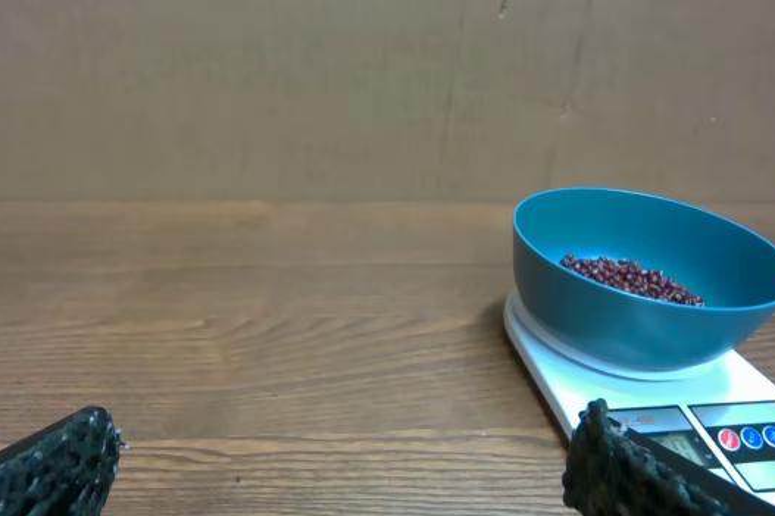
Question: How far must the jaws travel forward to reach the level of the bowl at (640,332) (centimetres)? Reply in plain English.
Answer: 15.7 centimetres along the approach axis.

Question: The scale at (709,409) within 40 centimetres of the fingers' ends? True or false?
Answer: true

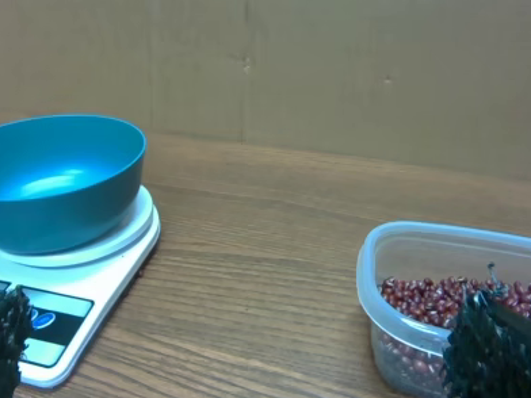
Question: How far must the jaws travel forward to reach the level of the scale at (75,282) (centimetres)? Reply in plain English.
Answer: 19.5 centimetres along the approach axis.

Question: The bowl at (35,180) within 70 centimetres of the fingers' ends? True or false?
Answer: true

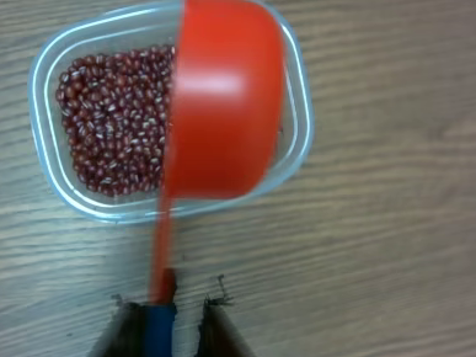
Question: How far must the jaws travel forward to reach the level of the bowl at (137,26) (centimetres)? Reply in plain English.
Answer: 17.3 centimetres along the approach axis.

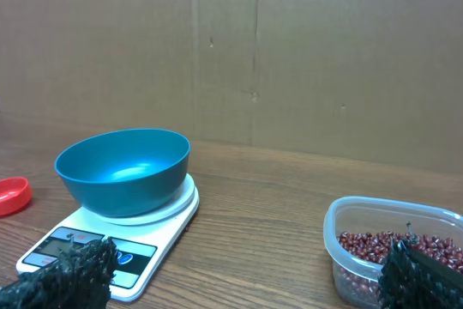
Question: How far must the jaws travel forward to reach the level of the scale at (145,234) (centimetres)? Reply in plain English.
Answer: 19.5 centimetres along the approach axis.

